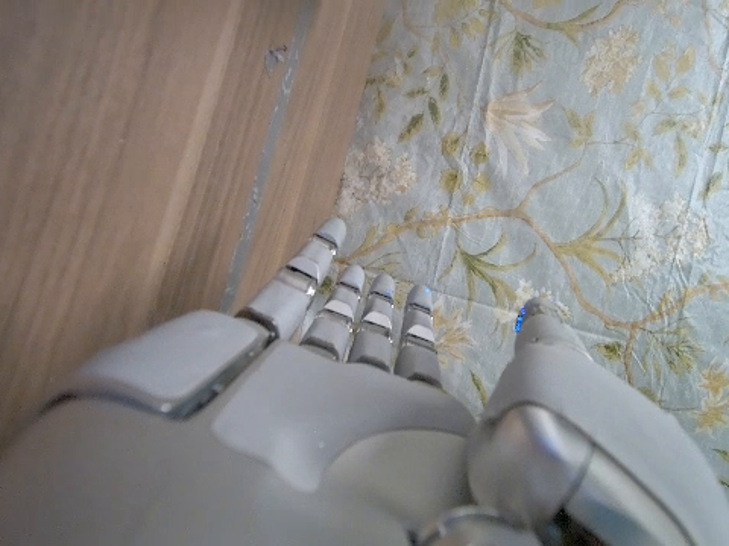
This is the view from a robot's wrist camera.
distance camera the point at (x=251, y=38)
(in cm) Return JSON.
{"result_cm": 20}

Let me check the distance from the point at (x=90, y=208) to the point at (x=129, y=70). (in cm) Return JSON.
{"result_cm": 5}

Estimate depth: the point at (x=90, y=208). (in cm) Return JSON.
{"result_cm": 13}

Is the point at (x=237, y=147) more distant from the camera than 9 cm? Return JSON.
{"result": true}

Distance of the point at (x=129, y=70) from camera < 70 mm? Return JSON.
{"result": false}

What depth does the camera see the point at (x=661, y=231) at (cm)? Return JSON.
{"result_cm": 44}

